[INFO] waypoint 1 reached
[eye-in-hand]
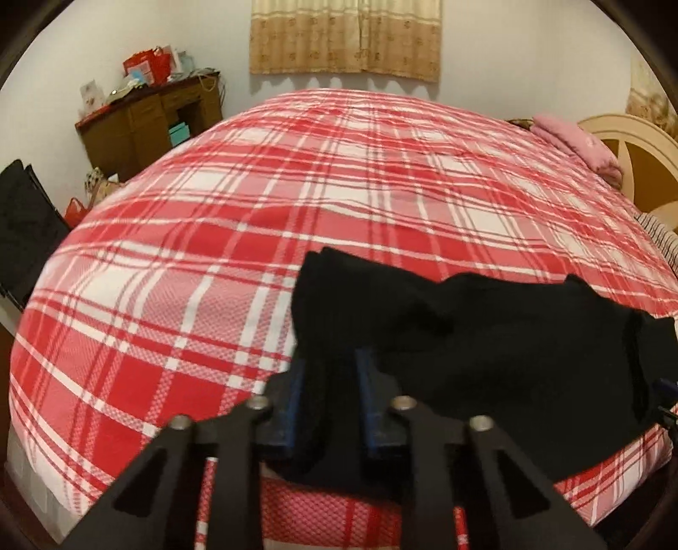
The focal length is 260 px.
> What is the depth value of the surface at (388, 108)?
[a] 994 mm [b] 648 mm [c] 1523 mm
b
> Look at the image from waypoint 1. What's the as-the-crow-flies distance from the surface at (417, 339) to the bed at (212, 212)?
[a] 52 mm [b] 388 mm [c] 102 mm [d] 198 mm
d
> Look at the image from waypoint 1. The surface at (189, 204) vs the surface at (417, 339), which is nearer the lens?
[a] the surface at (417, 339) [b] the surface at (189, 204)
a
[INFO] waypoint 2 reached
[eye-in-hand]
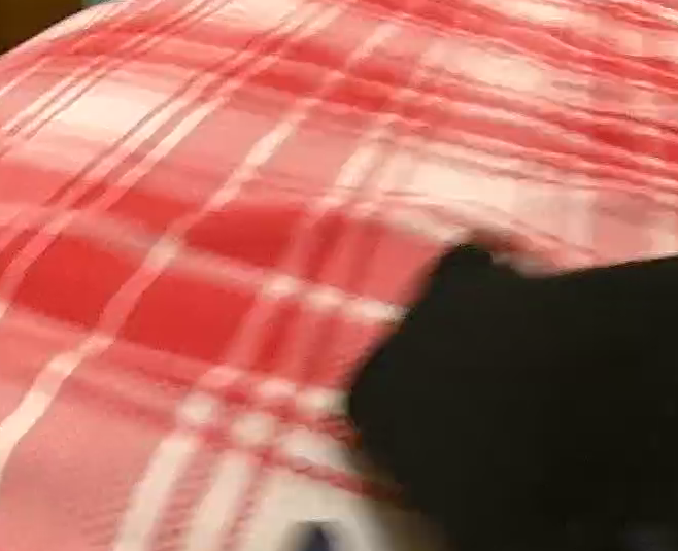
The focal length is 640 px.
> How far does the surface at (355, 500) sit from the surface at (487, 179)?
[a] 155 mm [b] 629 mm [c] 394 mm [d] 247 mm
a
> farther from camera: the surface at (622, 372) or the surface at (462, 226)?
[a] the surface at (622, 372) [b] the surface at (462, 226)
b
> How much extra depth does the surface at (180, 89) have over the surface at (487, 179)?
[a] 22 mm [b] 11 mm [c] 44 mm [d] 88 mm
c
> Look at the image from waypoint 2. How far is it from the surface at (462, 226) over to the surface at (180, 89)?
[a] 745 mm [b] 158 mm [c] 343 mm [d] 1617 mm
b
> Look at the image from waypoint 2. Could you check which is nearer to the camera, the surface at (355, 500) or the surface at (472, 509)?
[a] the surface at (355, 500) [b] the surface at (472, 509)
b
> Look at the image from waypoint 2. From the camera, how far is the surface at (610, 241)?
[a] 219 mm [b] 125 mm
a
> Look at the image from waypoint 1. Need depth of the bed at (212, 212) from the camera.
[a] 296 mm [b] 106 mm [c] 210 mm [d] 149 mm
c
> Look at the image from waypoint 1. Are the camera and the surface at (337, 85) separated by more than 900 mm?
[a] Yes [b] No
a
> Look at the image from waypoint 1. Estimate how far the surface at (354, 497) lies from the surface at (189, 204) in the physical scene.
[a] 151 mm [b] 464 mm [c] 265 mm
c
